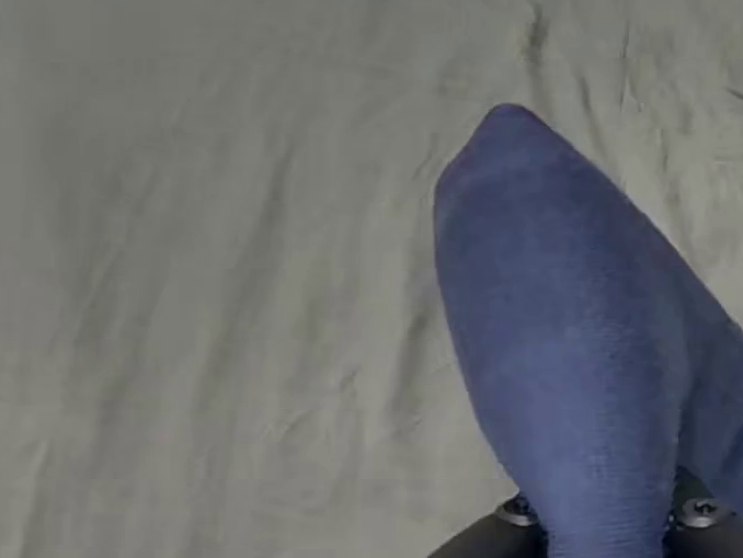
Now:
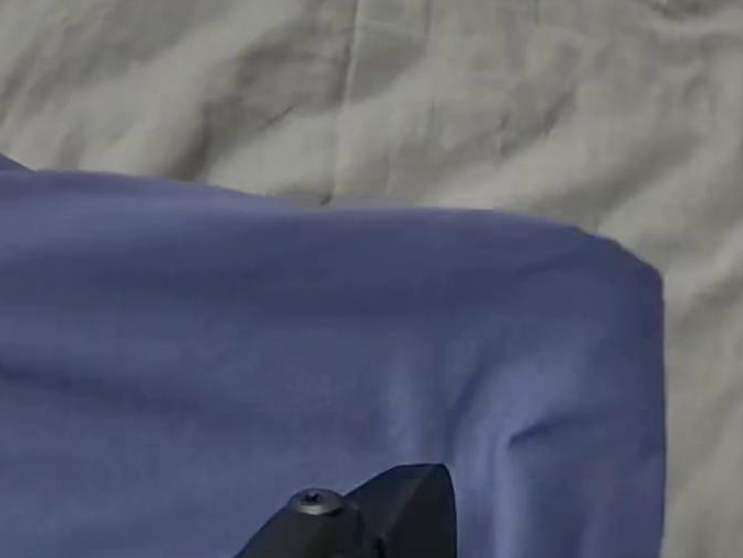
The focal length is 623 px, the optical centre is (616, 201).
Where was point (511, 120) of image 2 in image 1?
out of view
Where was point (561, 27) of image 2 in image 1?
out of view
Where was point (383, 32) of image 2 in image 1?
out of view
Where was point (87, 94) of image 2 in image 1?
out of view
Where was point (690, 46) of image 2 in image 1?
out of view
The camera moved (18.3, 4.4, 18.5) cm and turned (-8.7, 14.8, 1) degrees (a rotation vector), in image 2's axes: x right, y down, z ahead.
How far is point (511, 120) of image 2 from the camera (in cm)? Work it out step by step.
Same point in image 1: out of view, so can't triangulate
Depth ~ 25.7 cm
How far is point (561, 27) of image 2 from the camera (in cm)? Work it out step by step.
Same point in image 1: out of view, so can't triangulate
Depth ~ 29.3 cm
